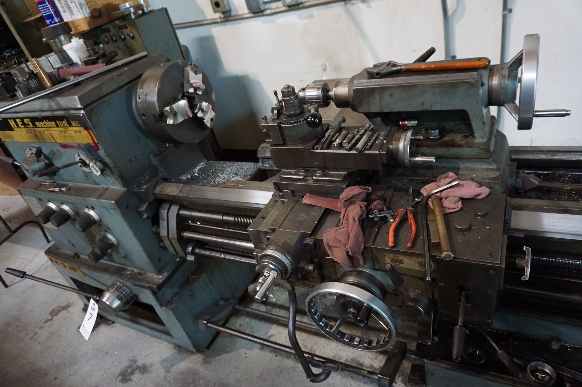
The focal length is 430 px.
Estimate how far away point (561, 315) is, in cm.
143.4
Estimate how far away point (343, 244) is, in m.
1.204
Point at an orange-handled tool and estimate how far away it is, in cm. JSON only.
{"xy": [427, 65], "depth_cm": 128.8}
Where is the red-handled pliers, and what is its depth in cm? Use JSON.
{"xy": [400, 216], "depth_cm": 124.2}
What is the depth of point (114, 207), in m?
1.719
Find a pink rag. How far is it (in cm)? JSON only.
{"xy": [349, 228], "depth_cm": 122.8}
